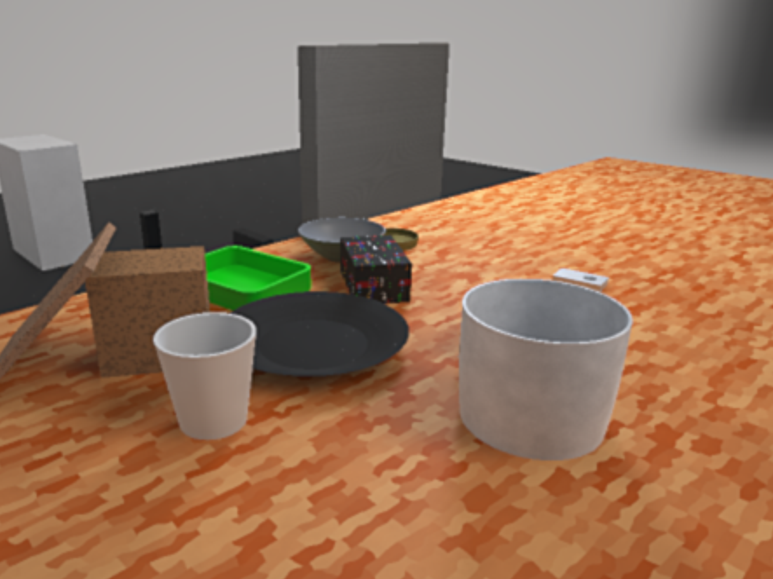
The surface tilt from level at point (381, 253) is 0 deg.
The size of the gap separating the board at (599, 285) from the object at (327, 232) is 9 inches.
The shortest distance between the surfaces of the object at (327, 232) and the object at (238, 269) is 2 inches.
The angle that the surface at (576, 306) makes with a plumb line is 0 deg.
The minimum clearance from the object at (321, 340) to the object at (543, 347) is 3 inches.
